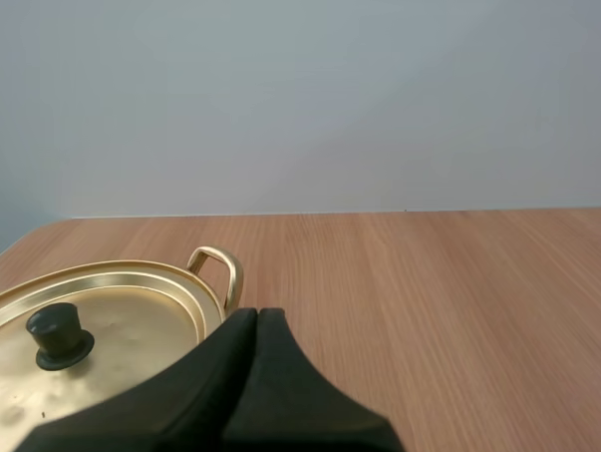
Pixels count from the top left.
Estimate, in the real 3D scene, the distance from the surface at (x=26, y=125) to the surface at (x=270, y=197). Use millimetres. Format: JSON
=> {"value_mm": 295}
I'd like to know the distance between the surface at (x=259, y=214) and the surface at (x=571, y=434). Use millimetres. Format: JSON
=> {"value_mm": 375}
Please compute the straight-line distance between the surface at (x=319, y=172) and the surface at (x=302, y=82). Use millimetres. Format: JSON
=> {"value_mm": 107}
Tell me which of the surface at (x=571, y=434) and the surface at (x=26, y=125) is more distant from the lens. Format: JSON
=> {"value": "surface at (x=26, y=125)"}
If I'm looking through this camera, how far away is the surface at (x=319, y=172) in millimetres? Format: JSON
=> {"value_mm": 473}
